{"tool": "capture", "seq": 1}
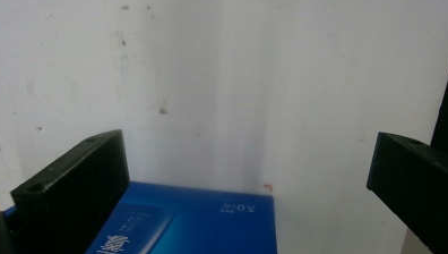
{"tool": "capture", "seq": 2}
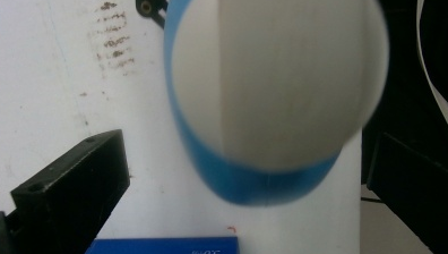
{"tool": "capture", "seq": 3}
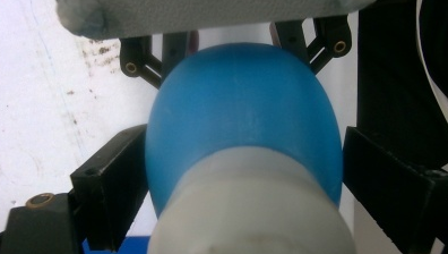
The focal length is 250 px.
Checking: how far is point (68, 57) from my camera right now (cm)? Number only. 24.8
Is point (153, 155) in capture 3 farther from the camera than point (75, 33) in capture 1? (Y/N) N
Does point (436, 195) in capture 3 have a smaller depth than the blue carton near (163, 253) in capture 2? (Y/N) Y
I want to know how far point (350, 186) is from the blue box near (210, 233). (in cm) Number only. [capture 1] 14.9
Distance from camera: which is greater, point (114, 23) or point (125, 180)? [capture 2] point (114, 23)
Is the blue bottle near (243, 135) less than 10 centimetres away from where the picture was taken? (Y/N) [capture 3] Y
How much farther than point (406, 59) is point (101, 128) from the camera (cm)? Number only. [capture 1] 6.0
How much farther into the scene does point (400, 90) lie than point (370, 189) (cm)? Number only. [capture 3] 22.5
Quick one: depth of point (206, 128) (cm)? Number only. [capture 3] 7.2
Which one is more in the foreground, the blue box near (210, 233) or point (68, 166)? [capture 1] point (68, 166)
